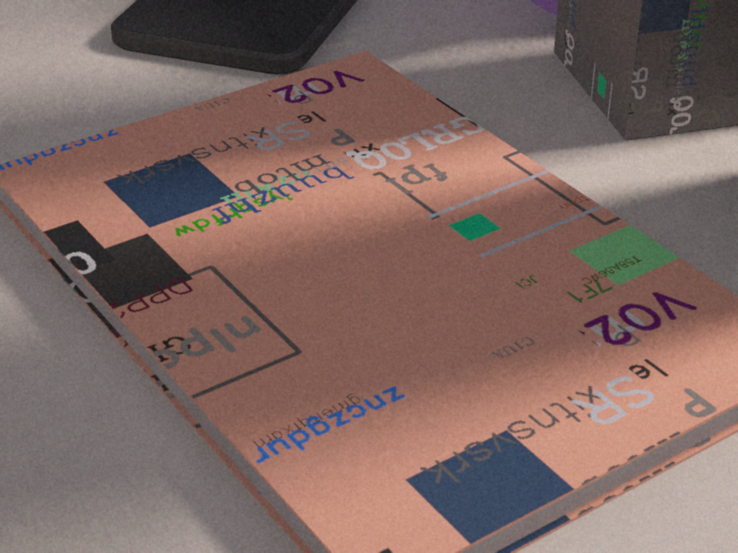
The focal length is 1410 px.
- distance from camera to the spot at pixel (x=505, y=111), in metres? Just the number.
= 0.488
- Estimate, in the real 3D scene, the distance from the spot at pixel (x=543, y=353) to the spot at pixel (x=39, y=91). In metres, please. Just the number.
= 0.228
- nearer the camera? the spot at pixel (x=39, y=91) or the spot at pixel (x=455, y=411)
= spot at pixel (x=455, y=411)
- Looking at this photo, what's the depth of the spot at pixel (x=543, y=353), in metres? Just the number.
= 0.362
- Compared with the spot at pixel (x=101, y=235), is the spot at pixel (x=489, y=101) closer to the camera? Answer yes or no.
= No
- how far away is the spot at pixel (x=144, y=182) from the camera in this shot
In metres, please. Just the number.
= 0.430
